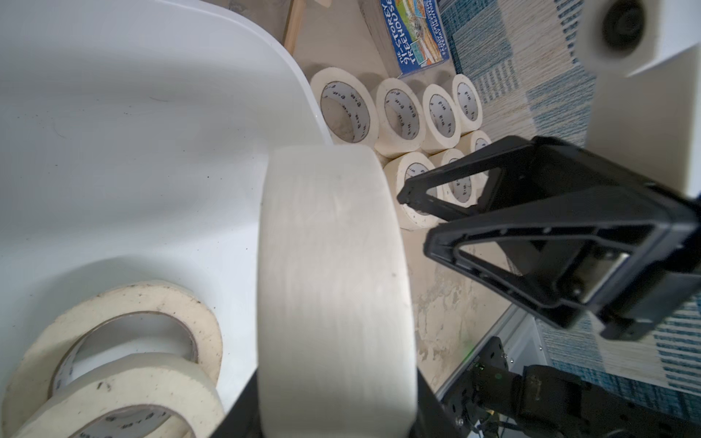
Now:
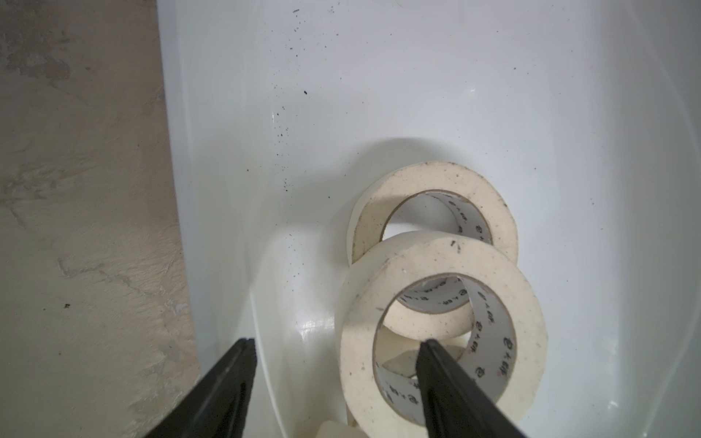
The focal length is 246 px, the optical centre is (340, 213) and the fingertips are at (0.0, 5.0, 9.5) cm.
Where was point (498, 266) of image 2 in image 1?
[159, 380]
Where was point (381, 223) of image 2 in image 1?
[46, 379]
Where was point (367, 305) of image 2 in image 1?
out of view
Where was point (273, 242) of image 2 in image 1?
out of view
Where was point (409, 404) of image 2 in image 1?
out of view
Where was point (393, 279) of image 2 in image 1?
out of view
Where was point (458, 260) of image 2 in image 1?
[110, 398]
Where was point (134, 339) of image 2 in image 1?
out of view
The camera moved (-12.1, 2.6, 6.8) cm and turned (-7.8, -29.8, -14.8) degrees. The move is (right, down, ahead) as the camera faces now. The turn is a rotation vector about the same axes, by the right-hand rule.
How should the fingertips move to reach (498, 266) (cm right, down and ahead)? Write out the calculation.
In image 1: (159, 380)
Lens distortion: small
Corrected for the turn = (159, 380) rotated by (7.8, 29.8, 14.8) degrees = (294, 283)
Shift in x = 294 - 498 = -204 px
Pixels from centre = 294 - 340 = -46 px
Depth = (focal length * move right - pixels from centre * move ahead) / shift = (246 * (-12.1) - (-46) * 6.8) / (-204) = (-2976.6 - (-312.8)) / (-204) = -2663.8 / (-204) = 13.1 cm
Right of the camera = (x - centre x) * depth / focal length = (498 - 340) * 13.1 / 246 = 8.4 cm
Down from the camera = (y - centre y) * depth / focal length = (266 - 213) * 13.1 / 246 = 2.8 cm
Offset = (right, down, depth) - fingertips = (8.4, 2.8, 13.1) - (0.0, 5.0, 9.5) = (8.4, -2.2, 3.6) cm
Between the fingers? no
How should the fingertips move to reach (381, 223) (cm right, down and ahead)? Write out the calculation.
In image 1: (46, 379)
Lens distortion: small
Corrected for the turn = (46, 379) rotated by (7.8, 29.8, 14.8) degrees = (240, 253)
Shift in x = 240 - 381 = -141 px
Pixels from centre = 240 - 340 = -100 px
Depth = (focal length * move right - pixels from centre * move ahead) / shift = (246 * (-12.1) - (-100) * 6.8) / (-141) = (-2976.6 - (-680)) / (-141) = -2296.6 / (-141) = 16.3 cm
Right of the camera = (x - centre x) * depth / focal length = (381 - 340) * 16.3 / 246 = 2.7 cm
Down from the camera = (y - centre y) * depth / focal length = (223 - 213) * 16.3 / 246 = 0.7 cm
Offset = (right, down, depth) - fingertips = (2.7, 0.7, 16.3) - (0.0, 5.0, 9.5) = (2.7, -4.3, 6.8) cm
Between the fingers? no
